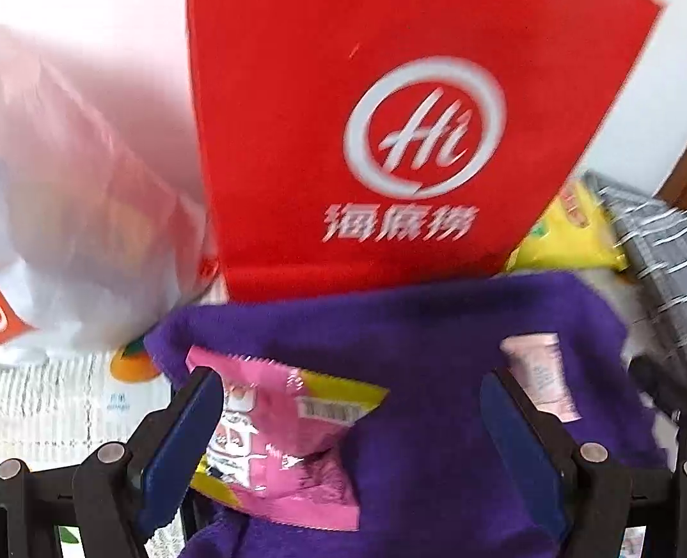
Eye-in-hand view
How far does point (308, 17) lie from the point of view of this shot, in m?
0.13 meters.

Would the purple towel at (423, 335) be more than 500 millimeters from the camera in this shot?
No.

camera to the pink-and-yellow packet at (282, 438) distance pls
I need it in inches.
7 inches.

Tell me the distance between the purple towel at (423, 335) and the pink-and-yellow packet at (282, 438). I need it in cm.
15 centimeters.

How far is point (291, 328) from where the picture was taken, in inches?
10 inches.

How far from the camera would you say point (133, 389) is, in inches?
9 inches.

